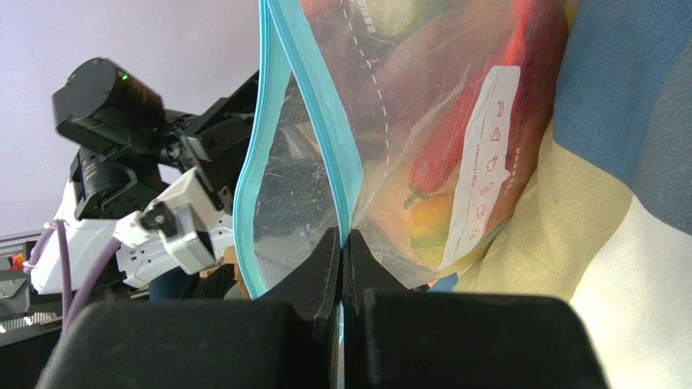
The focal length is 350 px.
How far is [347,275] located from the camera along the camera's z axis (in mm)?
95

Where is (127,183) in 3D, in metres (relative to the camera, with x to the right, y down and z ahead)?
(-0.197, -0.009, 0.317)

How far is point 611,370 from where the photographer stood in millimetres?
158

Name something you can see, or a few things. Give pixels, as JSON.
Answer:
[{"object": "light-blue zipper strip", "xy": [272, 122]}]

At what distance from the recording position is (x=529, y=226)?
0.710 ft

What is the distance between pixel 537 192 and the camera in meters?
0.218

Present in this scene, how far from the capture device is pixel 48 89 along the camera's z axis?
60.8 centimetres

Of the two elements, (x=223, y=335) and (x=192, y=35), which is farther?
(x=192, y=35)

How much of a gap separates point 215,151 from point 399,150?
0.157 metres

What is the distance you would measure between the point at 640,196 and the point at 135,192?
1.176ft

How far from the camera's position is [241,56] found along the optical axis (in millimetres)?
725

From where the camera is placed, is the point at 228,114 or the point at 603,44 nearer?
the point at 603,44

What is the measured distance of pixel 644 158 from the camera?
13.5 cm

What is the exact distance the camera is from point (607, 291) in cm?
15.4

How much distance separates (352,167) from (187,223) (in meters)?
0.188

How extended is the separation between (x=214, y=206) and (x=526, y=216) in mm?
240

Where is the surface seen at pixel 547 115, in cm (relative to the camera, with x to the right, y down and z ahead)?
(11.9, -4.5, 20.0)

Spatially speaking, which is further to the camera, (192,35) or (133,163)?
(192,35)
